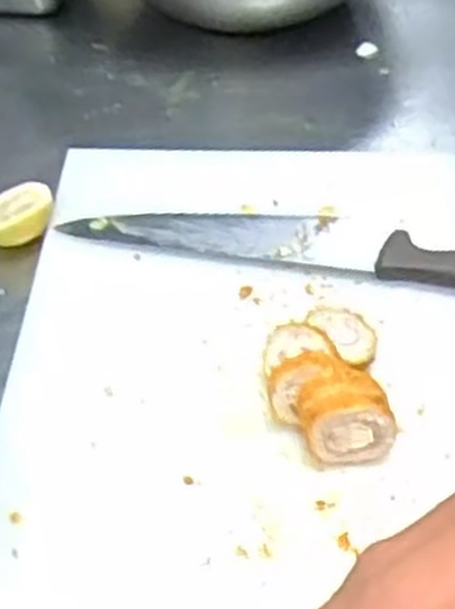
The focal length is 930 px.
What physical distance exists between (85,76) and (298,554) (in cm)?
55.9

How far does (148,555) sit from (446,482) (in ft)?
0.58

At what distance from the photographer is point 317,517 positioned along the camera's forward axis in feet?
1.67

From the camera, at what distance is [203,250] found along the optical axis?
67.6cm

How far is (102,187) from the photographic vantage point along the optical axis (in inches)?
28.49

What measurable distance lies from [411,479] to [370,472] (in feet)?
0.08

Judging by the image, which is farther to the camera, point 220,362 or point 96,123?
point 96,123

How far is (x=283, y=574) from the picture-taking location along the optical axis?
47.9 cm

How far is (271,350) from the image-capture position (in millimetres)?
584

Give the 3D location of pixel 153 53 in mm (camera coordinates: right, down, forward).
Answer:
(-69, -238, 934)

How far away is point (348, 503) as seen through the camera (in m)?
0.52

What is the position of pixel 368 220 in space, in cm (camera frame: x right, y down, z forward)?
(10.4, -6.1, 69.4)

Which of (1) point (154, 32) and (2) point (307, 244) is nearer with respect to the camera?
(2) point (307, 244)

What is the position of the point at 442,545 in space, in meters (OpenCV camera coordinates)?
(0.075, 0.084, 0.316)

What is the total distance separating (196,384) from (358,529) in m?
0.15

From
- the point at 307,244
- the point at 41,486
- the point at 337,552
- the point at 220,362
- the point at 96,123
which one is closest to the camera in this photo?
the point at 337,552

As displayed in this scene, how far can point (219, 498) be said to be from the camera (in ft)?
1.71

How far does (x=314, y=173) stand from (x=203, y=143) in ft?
0.32

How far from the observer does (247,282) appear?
0.65 metres

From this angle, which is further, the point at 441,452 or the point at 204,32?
the point at 204,32

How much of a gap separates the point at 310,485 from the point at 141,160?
330mm

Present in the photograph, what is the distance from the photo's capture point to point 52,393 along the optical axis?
0.59 m

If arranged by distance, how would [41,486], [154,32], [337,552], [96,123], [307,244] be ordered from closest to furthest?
[337,552], [41,486], [307,244], [96,123], [154,32]
